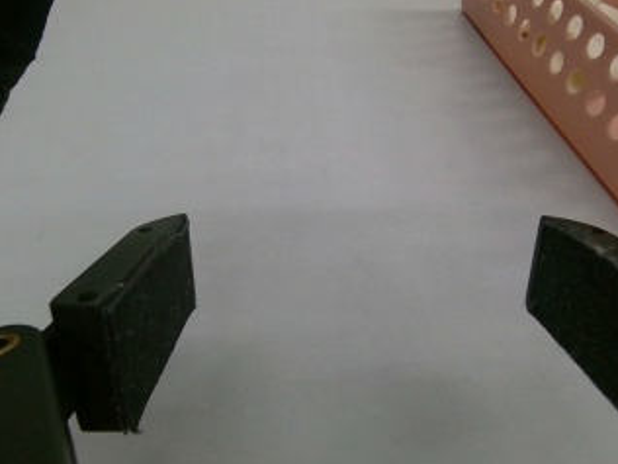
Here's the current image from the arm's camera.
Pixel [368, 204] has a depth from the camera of 15.8 centimetres.
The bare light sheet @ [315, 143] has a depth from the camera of 17.7 centimetres.
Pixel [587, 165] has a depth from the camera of 18.0 centimetres.
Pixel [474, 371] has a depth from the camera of 12.0 centimetres.
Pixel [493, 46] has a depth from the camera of 23.3 centimetres.
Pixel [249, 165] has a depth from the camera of 16.7 centimetres.
